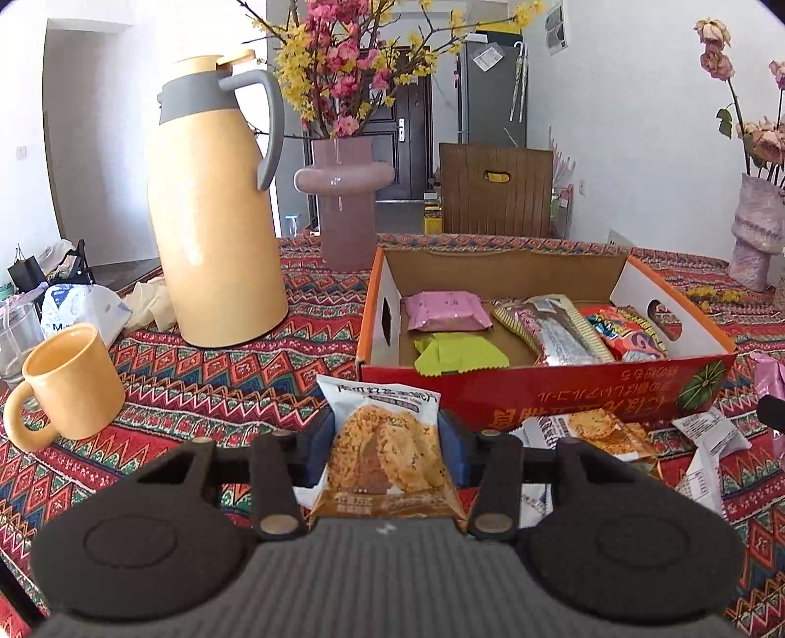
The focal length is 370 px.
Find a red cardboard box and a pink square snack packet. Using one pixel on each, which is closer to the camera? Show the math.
Red cardboard box: pixel (682, 384), depth ≈ 22.0 cm
Pink square snack packet: pixel (459, 311), depth ≈ 37.8 cm
Compare the depths: 22.0 < 37.8
Answer: red cardboard box
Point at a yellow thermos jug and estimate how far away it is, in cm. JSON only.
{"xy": [208, 182], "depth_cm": 29.6}
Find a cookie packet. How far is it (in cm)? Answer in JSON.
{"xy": [385, 468], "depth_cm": 11.7}
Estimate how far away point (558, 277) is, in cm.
41.7
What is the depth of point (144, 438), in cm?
25.1
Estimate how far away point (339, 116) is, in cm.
42.2
